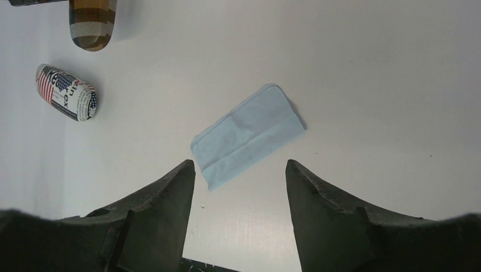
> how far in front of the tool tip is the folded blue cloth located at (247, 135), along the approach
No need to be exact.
4 inches
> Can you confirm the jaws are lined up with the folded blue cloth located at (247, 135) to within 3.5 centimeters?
no
